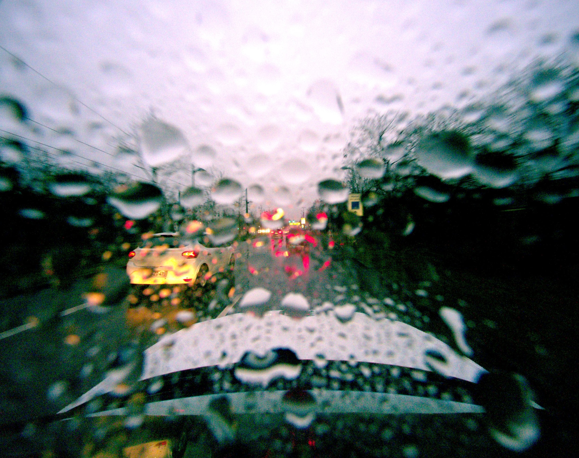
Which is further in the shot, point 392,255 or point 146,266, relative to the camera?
point 392,255

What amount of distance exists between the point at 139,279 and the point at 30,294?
3.50 m

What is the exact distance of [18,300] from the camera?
489cm

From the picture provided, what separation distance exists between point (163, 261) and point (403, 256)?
8.67 meters

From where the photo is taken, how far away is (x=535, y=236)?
5796mm

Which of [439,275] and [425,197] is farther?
[425,197]

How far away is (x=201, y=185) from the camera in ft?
67.7

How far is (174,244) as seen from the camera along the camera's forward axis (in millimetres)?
4674

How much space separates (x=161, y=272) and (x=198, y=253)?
98 cm

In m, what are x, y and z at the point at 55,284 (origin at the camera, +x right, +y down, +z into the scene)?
(-6.72, 1.57, 6.12)

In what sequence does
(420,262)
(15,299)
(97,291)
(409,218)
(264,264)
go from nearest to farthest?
(97,291) < (15,299) < (420,262) < (264,264) < (409,218)

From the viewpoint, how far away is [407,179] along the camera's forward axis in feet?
58.6

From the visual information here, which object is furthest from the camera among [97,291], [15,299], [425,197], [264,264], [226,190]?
[226,190]

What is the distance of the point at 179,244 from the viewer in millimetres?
4838

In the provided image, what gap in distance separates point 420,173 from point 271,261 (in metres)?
14.6

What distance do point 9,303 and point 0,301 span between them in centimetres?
25

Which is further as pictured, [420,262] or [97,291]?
[420,262]

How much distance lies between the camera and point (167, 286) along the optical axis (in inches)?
173

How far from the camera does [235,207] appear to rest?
31.3m

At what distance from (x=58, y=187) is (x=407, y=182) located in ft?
69.7

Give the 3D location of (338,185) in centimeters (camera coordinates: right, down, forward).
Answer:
(349, -321, 1671)

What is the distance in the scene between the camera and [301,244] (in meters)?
16.1

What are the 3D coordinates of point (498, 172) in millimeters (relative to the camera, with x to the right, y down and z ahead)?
(9223, -2453, 9770)
